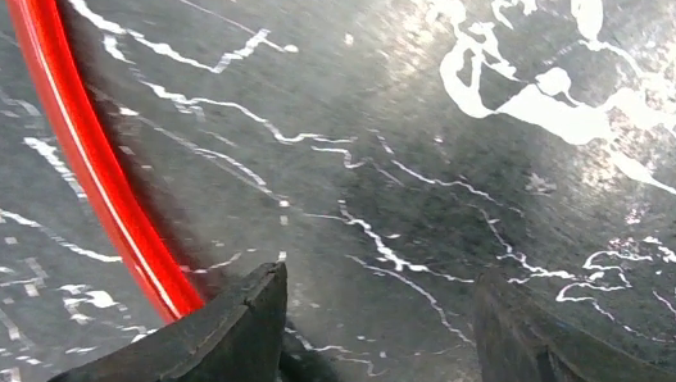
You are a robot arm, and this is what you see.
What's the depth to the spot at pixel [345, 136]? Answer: About 16.9 cm.
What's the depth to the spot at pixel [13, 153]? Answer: About 20.0 cm.
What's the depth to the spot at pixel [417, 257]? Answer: About 17.1 cm.
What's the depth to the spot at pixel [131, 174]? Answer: About 19.0 cm.
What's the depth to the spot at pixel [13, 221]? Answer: About 20.6 cm.
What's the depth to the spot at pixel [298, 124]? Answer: About 17.2 cm.
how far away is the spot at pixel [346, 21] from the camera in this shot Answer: About 16.2 cm.
